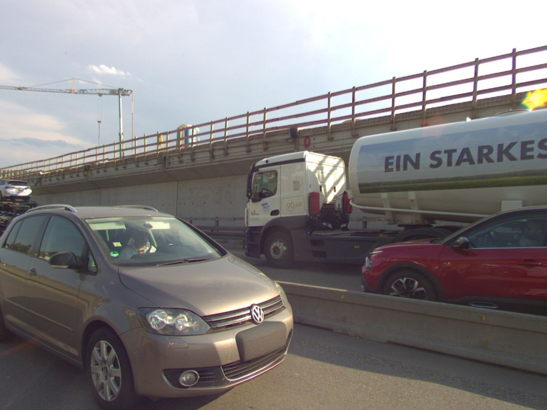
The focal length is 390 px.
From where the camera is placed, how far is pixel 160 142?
2416 centimetres

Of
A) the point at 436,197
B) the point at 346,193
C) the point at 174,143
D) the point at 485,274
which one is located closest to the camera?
the point at 485,274

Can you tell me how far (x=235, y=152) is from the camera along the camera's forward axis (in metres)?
20.2

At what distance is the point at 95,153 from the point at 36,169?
11481 millimetres

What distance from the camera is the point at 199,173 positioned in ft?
74.1

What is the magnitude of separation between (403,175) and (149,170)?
64.5 feet

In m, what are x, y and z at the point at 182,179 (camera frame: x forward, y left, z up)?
(24.16, 5.74, 1.56)

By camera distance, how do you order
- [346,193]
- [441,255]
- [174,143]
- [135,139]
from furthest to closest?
[174,143]
[135,139]
[346,193]
[441,255]

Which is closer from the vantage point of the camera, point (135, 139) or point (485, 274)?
point (485, 274)

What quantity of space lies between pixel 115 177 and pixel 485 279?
2683 centimetres

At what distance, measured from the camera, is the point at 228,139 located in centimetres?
2050

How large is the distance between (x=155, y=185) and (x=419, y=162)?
21.1m

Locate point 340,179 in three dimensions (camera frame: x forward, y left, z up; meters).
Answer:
(10.83, -1.81, 0.67)

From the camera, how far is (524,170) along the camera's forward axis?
7.18 metres

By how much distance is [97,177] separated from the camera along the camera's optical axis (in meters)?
29.0

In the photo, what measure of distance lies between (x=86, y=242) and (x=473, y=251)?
15.9 ft

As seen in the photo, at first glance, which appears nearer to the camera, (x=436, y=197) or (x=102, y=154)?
(x=436, y=197)

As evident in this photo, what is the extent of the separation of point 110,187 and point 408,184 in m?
26.1

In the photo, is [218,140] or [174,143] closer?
[218,140]

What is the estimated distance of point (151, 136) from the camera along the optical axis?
2453cm

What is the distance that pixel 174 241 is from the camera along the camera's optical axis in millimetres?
4611

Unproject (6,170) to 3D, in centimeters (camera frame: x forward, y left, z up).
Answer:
(4151, 2984, 376)

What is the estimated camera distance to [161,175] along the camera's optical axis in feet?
80.8
